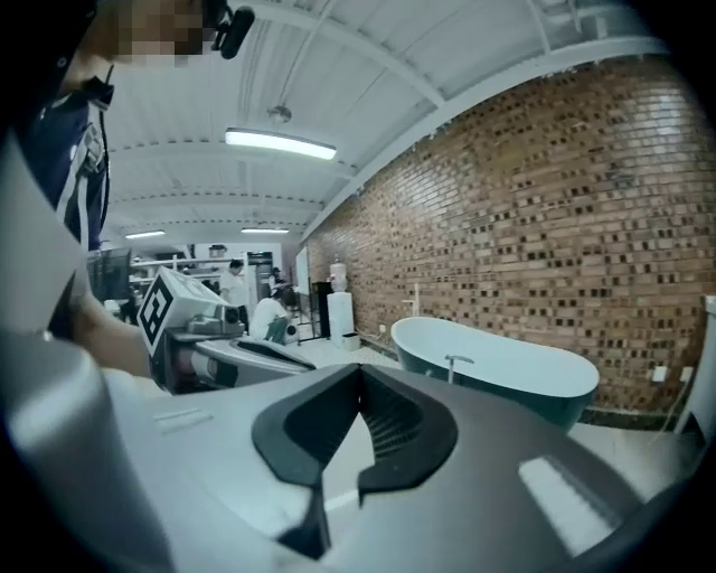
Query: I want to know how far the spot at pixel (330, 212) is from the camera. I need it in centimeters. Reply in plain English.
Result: The distance from the camera to the spot at pixel (330, 212) is 323.7 centimeters.
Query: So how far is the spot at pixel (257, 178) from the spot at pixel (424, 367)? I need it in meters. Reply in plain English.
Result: distance from the spot at pixel (257, 178) to the spot at pixel (424, 367) is roughly 3.437 meters
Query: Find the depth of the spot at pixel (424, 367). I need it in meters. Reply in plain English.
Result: The distance between the lens and the spot at pixel (424, 367) is 0.793 meters.
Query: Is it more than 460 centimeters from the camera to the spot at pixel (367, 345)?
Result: No.
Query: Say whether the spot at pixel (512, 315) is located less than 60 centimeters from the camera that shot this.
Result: No.
